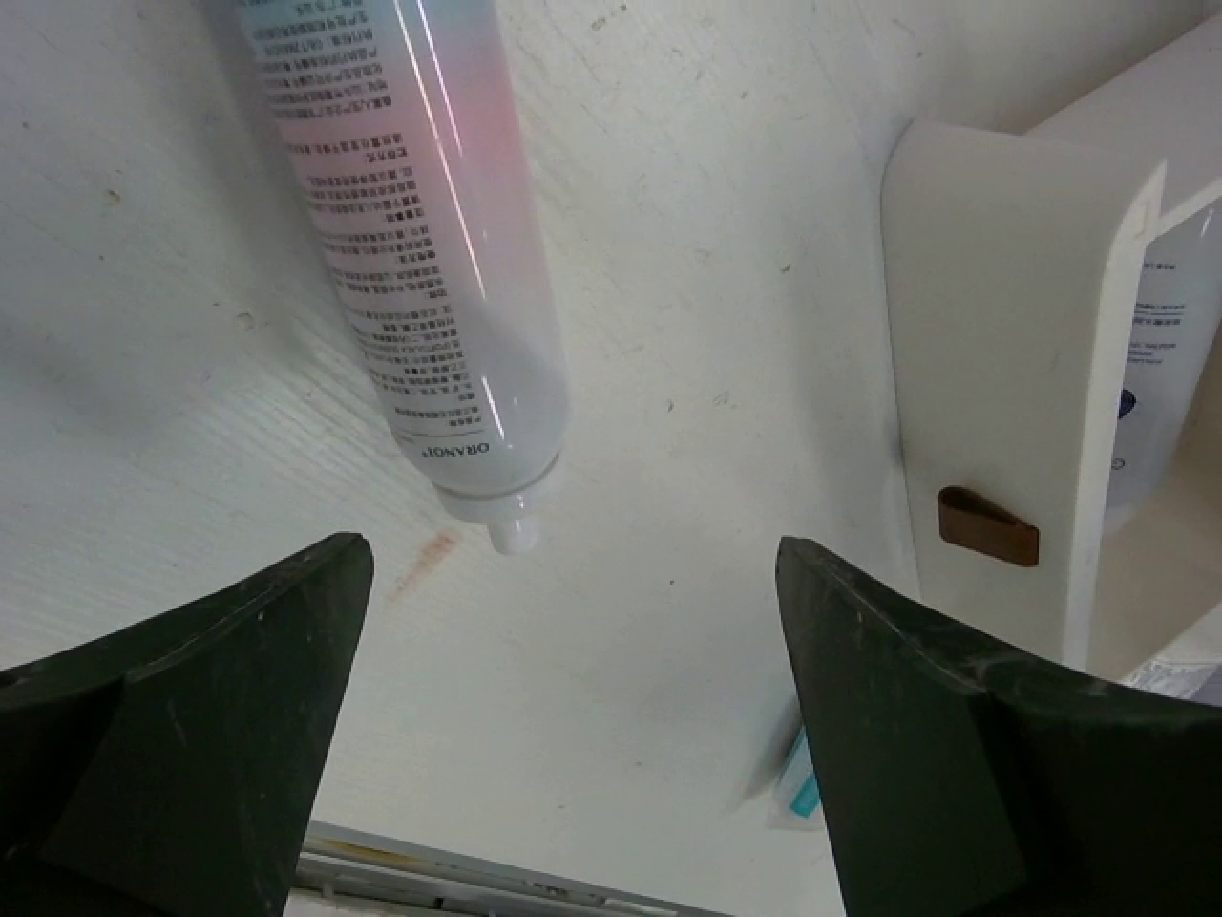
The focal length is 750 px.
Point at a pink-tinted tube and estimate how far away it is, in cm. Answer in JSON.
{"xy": [411, 249], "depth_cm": 13.9}
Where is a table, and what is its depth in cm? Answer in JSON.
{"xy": [726, 172], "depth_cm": 20.7}
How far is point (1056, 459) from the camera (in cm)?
22.6
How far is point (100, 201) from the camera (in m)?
0.149
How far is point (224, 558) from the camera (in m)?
0.198
